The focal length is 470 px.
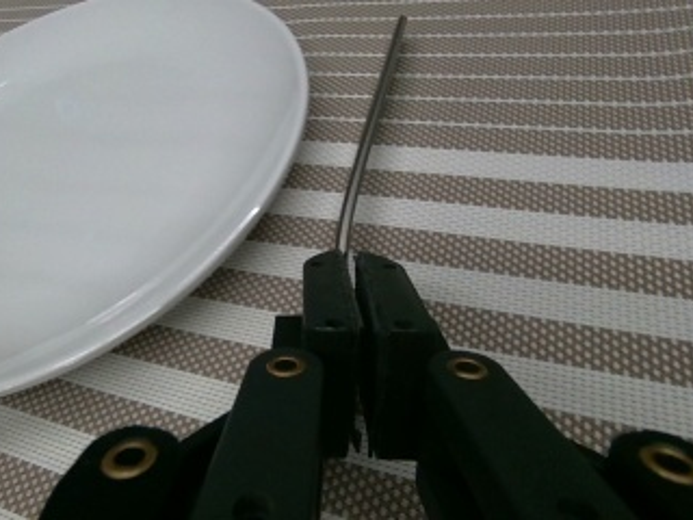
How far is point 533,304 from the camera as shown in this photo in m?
0.12

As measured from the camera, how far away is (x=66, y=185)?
0.17 meters

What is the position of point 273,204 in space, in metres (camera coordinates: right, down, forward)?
(-0.025, -0.019, 0.157)

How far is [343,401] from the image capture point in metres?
0.08

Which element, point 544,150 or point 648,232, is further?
point 544,150

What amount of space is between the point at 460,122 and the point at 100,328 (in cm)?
13.1

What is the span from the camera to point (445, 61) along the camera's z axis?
18.4 centimetres

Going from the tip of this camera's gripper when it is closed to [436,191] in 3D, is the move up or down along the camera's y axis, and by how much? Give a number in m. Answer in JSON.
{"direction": "up", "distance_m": 0.028}

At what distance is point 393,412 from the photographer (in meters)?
0.08

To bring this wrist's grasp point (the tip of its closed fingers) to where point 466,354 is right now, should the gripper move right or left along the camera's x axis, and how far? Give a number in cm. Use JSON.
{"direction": "right", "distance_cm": 1.9}

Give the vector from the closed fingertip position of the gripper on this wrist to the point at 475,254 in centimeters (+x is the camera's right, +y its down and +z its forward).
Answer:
(3.6, -0.8, 2.3)

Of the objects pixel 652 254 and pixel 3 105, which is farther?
pixel 3 105

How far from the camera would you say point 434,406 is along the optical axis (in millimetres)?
69

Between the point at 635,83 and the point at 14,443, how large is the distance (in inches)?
8.69

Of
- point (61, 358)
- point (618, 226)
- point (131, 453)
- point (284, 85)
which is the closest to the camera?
point (131, 453)

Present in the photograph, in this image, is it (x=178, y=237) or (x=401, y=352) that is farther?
(x=178, y=237)

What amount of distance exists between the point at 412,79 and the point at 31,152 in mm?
159

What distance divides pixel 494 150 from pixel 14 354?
16.0 cm

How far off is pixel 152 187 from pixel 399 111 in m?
0.09

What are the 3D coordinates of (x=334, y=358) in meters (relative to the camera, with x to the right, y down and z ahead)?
(-0.002, 0.016, 0.075)

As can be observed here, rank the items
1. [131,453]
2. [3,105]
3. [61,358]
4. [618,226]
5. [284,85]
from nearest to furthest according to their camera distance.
1. [131,453]
2. [61,358]
3. [618,226]
4. [284,85]
5. [3,105]

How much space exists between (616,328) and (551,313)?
0.01 meters

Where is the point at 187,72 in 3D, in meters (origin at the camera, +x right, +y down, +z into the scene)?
(-0.069, -0.081, 0.198)

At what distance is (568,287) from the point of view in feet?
0.42

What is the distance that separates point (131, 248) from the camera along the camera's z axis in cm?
15.0

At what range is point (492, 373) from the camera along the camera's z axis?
0.07 meters

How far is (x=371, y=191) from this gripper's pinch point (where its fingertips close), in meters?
0.05
